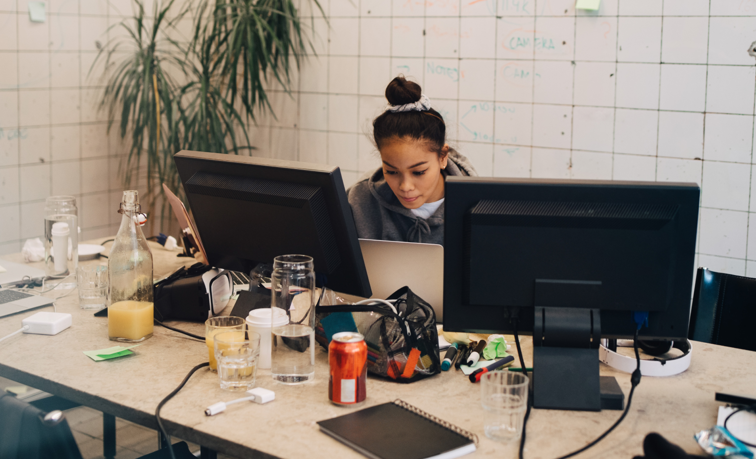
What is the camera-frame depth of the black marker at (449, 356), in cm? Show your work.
Edge pixels: (456, 342), (442, 370)
Physical span across the line of sight ≈ 6.8 cm
Span in the image = √((456 − 442)² + (370 − 342)²) = 31 px
Focal length ≈ 630 px
Distance from the camera = focal length × physical span / span in the image = 630 × 6.8 / 31 = 138.2 cm
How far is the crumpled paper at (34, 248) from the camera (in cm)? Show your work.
Edge pixels: (36, 237), (36, 261)
Physical span across the line of sight ≈ 8.3 cm
Span in the image = 261 − 237 = 24 px
Distance from the camera = focal length × physical span / span in the image = 630 × 8.3 / 24 = 217.9 cm
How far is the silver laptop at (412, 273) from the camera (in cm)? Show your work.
Edge pixels: (361, 252), (443, 252)
Physical span across the line of sight ≈ 19.6 cm
Span in the image = 443 − 361 = 82 px
Distance from the camera = focal length × physical span / span in the image = 630 × 19.6 / 82 = 150.6 cm
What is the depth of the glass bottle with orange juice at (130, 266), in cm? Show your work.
Edge pixels: (130, 190), (130, 342)
Physical span across the line of sight ≈ 35.8 cm
Span in the image = 342 − 190 = 152 px
Distance from the camera = focal length × physical span / span in the image = 630 × 35.8 / 152 = 148.4 cm
